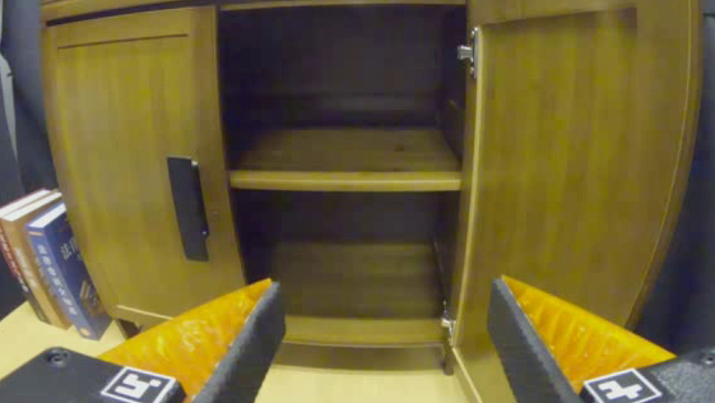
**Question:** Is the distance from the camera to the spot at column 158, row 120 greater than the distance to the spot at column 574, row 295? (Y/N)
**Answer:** Y

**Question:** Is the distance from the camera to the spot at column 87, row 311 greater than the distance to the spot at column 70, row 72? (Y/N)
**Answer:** Y

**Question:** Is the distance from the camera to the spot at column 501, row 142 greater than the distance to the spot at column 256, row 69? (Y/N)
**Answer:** N

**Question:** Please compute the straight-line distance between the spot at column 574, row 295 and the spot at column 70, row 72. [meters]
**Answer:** 0.563 m

